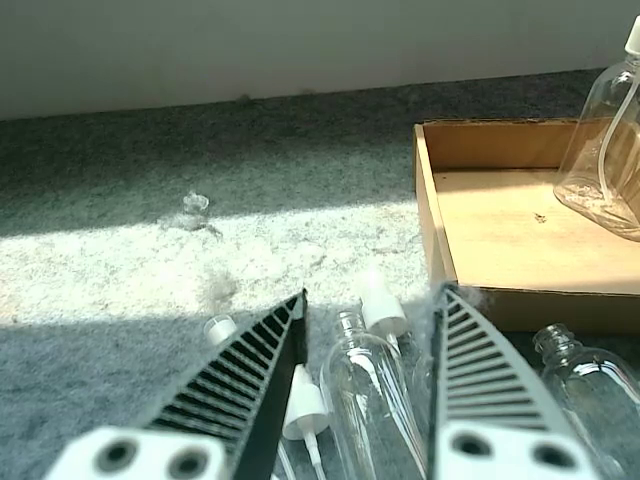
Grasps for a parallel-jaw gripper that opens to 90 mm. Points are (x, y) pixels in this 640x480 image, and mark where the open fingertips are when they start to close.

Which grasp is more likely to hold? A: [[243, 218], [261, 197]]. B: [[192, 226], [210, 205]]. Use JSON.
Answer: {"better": "B", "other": "misses"}

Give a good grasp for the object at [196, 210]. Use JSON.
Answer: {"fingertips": [[186, 227], [210, 202]]}

